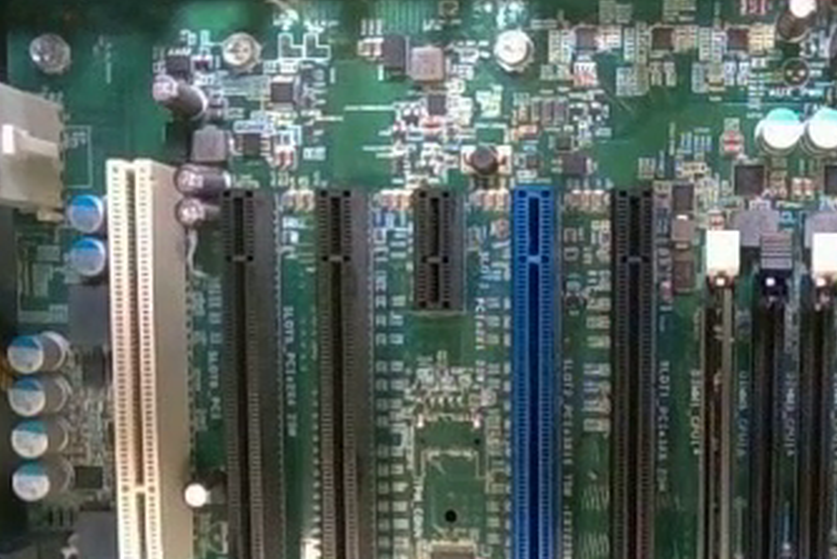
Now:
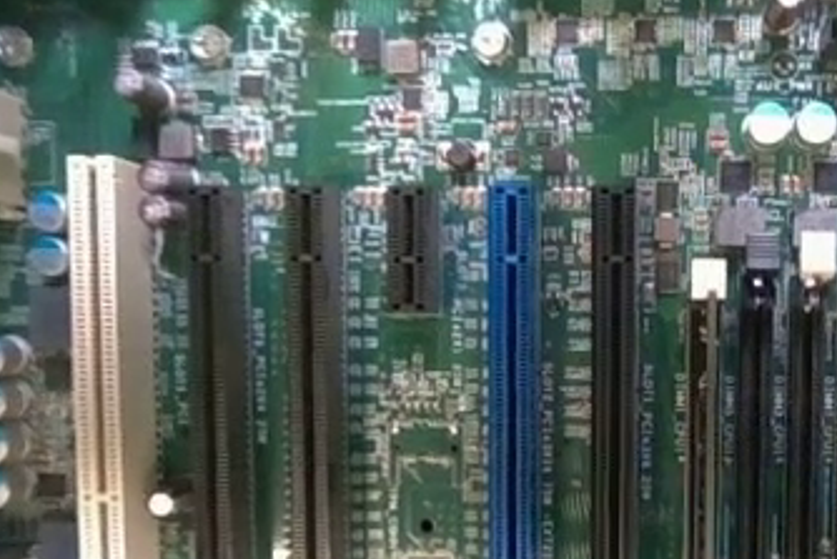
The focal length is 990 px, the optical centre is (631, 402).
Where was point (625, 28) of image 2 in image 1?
[642, 36]
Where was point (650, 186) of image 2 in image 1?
[666, 189]
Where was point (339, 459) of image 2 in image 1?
[366, 452]
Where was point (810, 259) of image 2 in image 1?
[821, 259]
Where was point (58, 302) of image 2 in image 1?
[96, 300]
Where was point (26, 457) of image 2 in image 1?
[64, 450]
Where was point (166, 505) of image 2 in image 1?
[200, 496]
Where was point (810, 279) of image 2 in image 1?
[821, 279]
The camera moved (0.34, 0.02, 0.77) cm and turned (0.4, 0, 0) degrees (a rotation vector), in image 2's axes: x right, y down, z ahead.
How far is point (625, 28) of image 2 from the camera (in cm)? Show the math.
In image 1: (642, 36)
Lens distortion: small
With the camera's turn undone = (642, 36) rotated by (-0.4, 0, 0) degrees = (642, 44)
Shift in x = 642 - 625 = 17 px
Pixels from centre = 642 - 631 = 11 px
Depth = (focal length · move right - pixels from centre · move ahead) / shift = (990 · 0.34 - 11 · 0.77) / 17 = (336.6 - 8.47) / 17 = 328.13 / 17 = 19.3 cm
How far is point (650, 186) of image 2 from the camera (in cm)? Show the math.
In image 1: (666, 189)
Lens distortion: small
With the camera's turn undone = (666, 189) rotated by (-0.4, 0, 0) degrees = (666, 196)
Shift in x = 666 - 650 = 16 px
Pixels from centre = 666 - 631 = 35 px
Depth = (focal length · move right - pixels from centre · move ahead) / shift = (990 · 0.34 - 35 · 0.77) / 16 = (336.6 - 26.95) / 16 = 309.65 / 16 = 19.4 cm
